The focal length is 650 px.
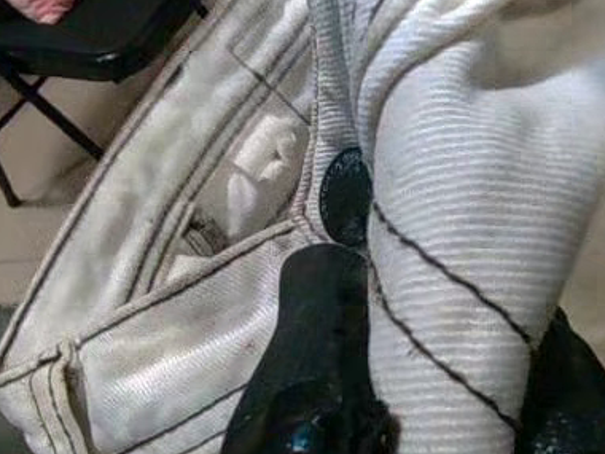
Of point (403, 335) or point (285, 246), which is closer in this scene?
point (403, 335)

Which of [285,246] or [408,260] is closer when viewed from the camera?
[408,260]

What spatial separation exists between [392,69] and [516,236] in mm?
23

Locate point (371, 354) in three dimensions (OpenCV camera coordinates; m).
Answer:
(0.007, 0.012, 0.060)

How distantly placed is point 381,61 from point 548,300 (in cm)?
3.1

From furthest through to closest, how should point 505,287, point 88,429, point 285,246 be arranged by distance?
point 88,429 > point 285,246 > point 505,287

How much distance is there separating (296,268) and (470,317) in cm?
2.5

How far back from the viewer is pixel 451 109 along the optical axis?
0.203ft

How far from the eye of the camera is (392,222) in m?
0.063

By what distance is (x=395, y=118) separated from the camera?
6.6cm

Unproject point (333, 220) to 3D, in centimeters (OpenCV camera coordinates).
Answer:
(0.5, -0.1, 9.7)

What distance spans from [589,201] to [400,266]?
0.020 metres

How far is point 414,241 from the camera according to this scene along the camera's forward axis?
0.196 ft

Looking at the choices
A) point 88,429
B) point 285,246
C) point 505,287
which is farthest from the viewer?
point 88,429

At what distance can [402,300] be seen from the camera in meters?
0.059

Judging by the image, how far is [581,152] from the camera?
0.198 ft

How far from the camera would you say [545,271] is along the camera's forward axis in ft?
0.190

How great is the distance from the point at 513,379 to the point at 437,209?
1.7cm

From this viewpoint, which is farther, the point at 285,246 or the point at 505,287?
the point at 285,246

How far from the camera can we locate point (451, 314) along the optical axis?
2.22 inches

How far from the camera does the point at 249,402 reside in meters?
0.066

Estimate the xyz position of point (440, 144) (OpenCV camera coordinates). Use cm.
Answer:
(1.3, -0.8, 6.1)

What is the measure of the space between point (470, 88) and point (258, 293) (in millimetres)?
64
